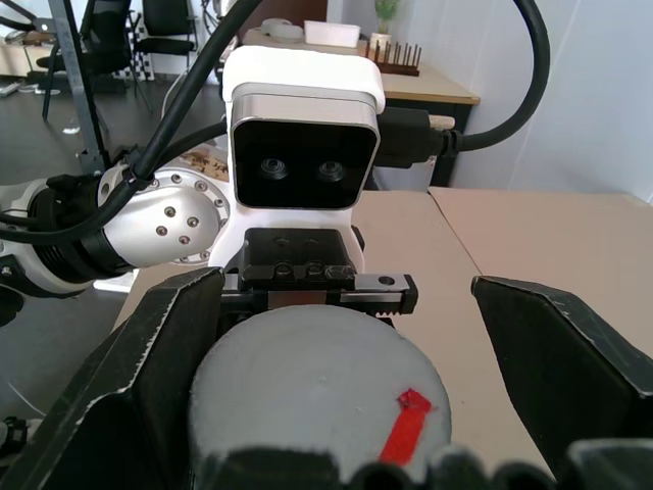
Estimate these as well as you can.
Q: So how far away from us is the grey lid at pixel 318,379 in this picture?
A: 7.2 centimetres
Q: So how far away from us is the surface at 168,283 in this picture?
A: 8.0 centimetres
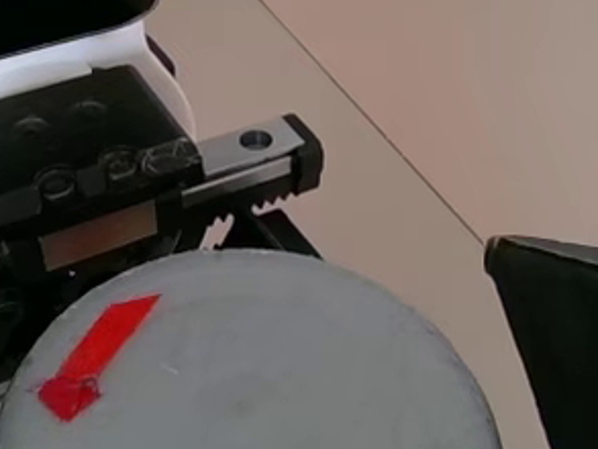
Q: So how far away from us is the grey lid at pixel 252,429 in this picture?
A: 8.5 centimetres
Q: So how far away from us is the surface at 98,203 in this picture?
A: 12.1 centimetres
